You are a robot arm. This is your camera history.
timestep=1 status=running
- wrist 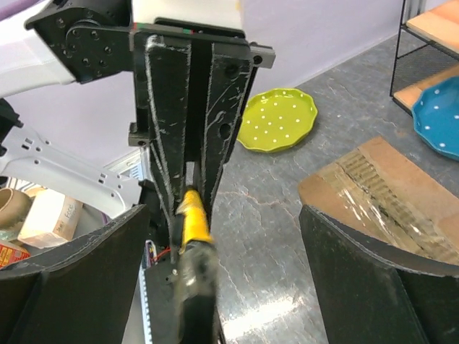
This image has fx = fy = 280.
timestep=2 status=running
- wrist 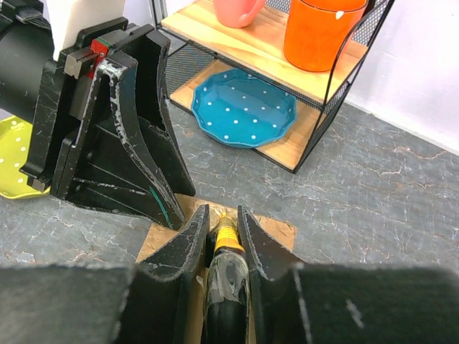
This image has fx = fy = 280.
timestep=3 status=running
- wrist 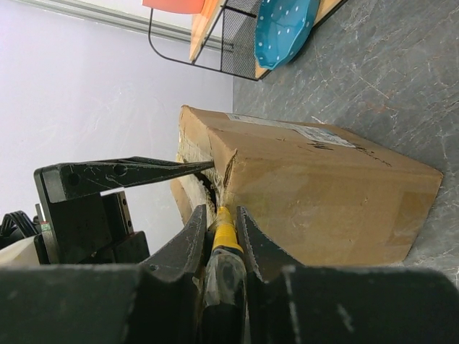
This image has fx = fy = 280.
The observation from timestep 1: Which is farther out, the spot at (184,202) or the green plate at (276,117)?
The more distant is the green plate at (276,117).
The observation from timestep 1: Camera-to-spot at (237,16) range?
15.0 cm.
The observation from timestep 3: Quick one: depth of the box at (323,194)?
I'd say 21.1 cm.
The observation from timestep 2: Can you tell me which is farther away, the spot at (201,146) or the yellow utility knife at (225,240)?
The spot at (201,146) is more distant.
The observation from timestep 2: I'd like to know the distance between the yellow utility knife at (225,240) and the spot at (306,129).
roughly 47.1 cm
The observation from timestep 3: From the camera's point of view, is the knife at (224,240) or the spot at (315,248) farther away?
My answer is the spot at (315,248).
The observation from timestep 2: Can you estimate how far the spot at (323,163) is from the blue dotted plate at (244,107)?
About 18.1 cm.
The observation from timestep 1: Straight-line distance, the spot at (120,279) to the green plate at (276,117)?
Straight line: 60.1 cm.
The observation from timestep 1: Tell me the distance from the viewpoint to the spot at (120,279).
About 10.9 cm.
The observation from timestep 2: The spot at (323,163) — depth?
The camera is 51.3 cm from the spot at (323,163).
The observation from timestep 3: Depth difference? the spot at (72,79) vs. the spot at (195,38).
18.4 cm farther.
